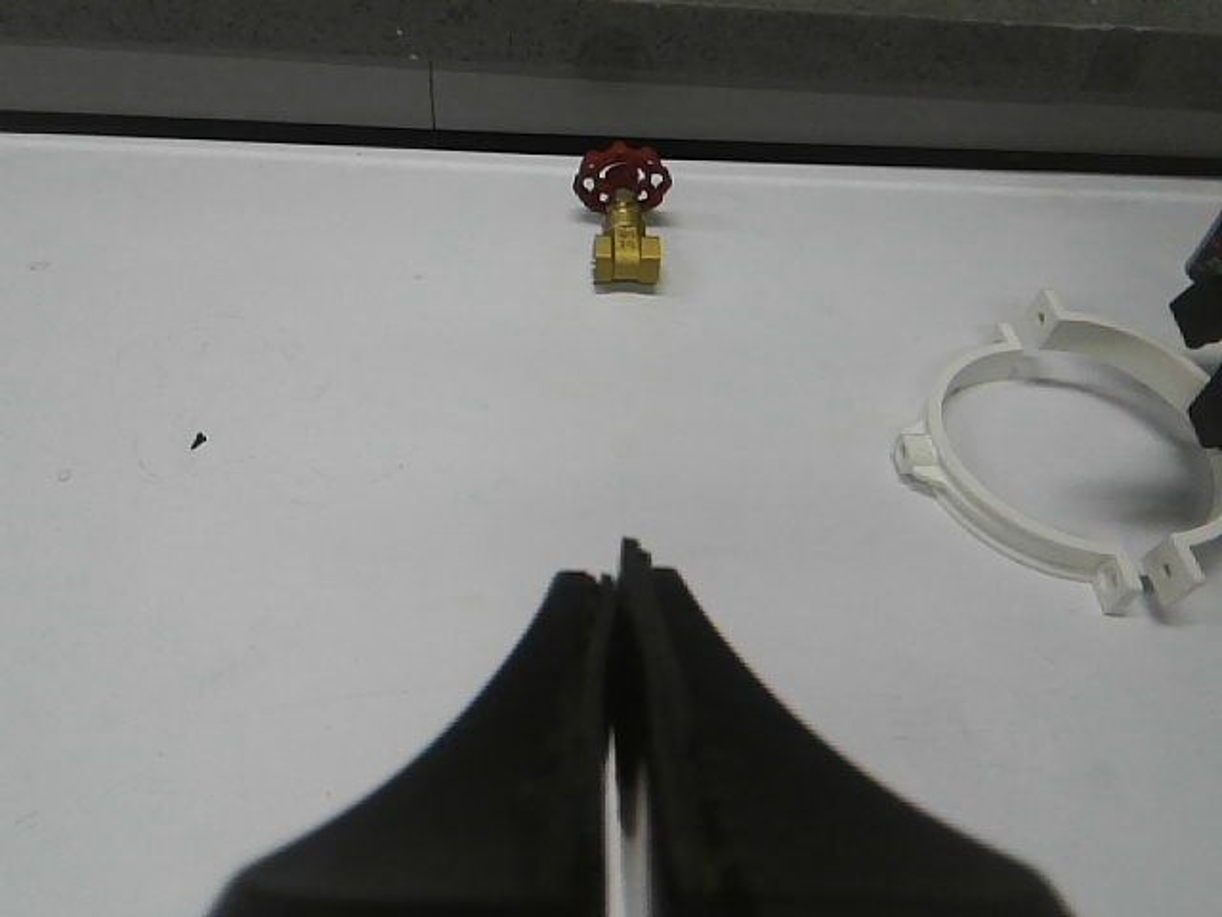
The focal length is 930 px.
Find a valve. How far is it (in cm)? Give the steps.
Location: (621, 182)
Endpoints: (618, 280), (623, 143)
Apparent span = √((623 − 618)² + (280 − 143)²) = 137 px
Real span ≈ 7.4 cm
Depth = focal length × real span / apparent span = 930 × 7.4 / 137 = 50.2 cm
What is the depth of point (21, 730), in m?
0.313
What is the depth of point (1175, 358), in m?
0.418
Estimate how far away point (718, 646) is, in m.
0.100
